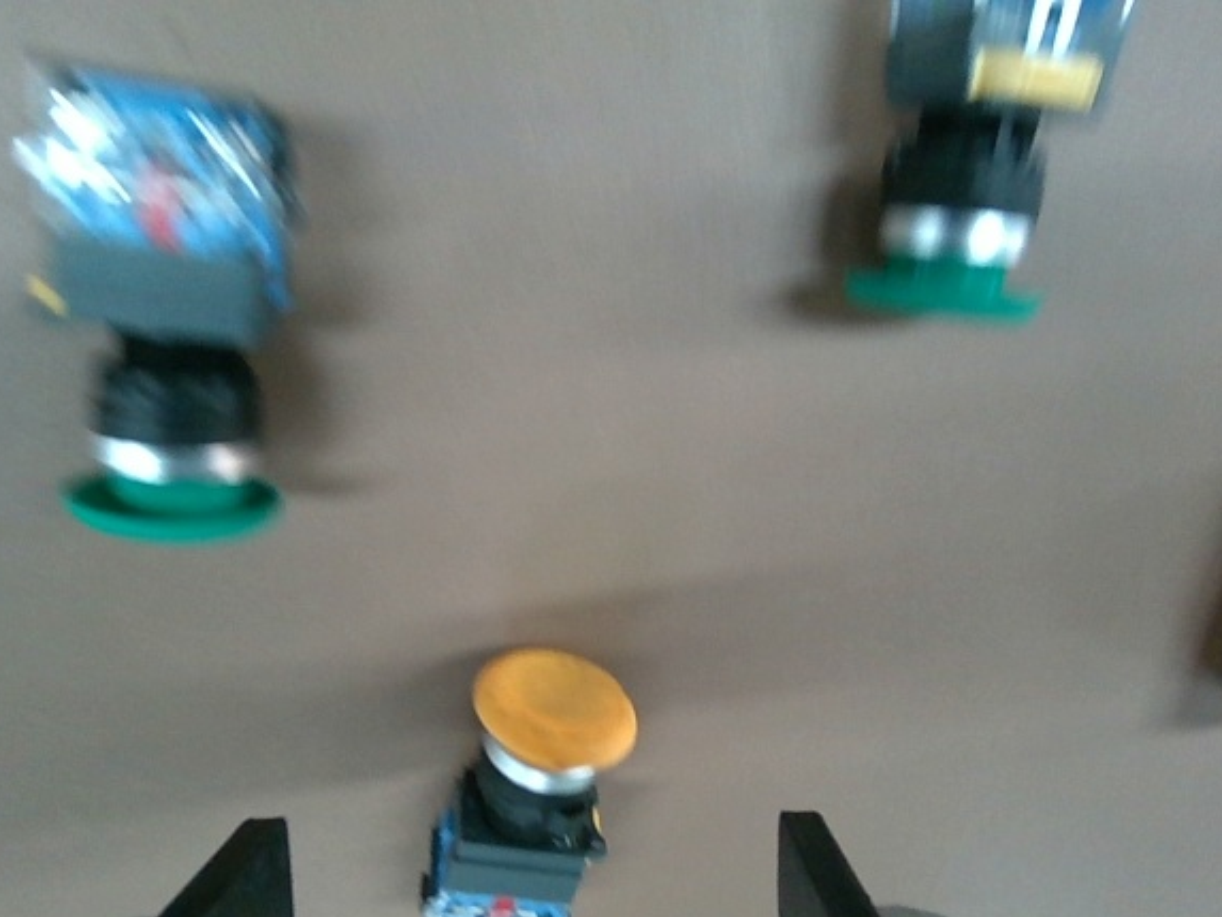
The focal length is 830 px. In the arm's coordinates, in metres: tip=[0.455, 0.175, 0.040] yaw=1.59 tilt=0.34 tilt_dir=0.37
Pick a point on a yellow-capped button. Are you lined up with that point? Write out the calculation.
Yellow-capped button: pixel (553, 709)
Spot straight below the gripper: (532, 763)
Offset right in the picture ≈ 0.006 m
Offset up in the picture ≈ 0.008 m
Picture right, in the arm's axes = (cos(yaw), sin(yaw)) = (cos(1.59), sin(1.59)) = (-0.019, 1.000)
Picture up, in the arm's axes = (-sin(yaw), cos(yaw)) = (-1.000, -0.019)
Move = offset right × picture right + offset up × picture up = 0.006 × (-0.019, 1.000) + 0.008 × (-1.000, -0.019) = (-0.008, 0.006) m
Target = tip + move = (0.455, 0.175) + (-0.008, 0.006) = (0.447, 0.181) m
Distance to move = √((-0.008)² + 0.006²) = 0.010 m
Lined up (within 0.02 m)? 0.010 < 0.02, so yes
